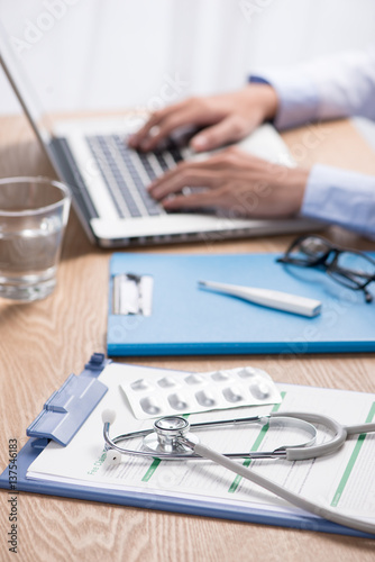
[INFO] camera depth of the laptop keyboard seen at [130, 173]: 124.3 cm
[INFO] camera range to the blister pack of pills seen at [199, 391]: 86.4 cm
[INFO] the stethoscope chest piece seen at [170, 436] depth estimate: 78.8 cm
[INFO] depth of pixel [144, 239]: 111.8 cm
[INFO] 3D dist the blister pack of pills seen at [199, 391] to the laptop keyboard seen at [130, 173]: 43.8 cm
